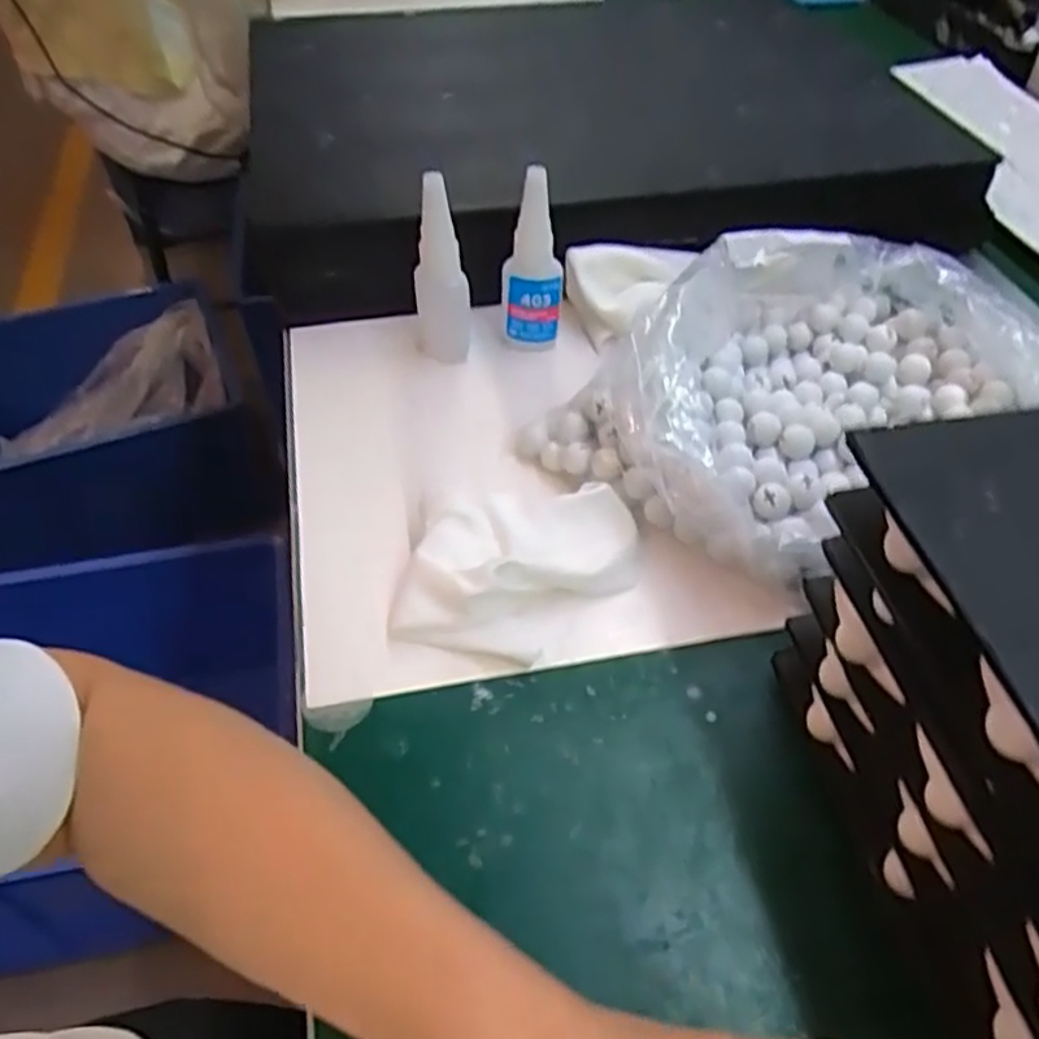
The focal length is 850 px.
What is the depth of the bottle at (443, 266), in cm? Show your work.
Edges: (433, 170), (447, 363)
Physical size ≈ 10.5 cm
Apparent size = √((447 - 433)² + (363 - 170)²) = 194 px
Depth = focal length · physical size / apparent size = 850 · 10.5 / 194 = 46.0 cm
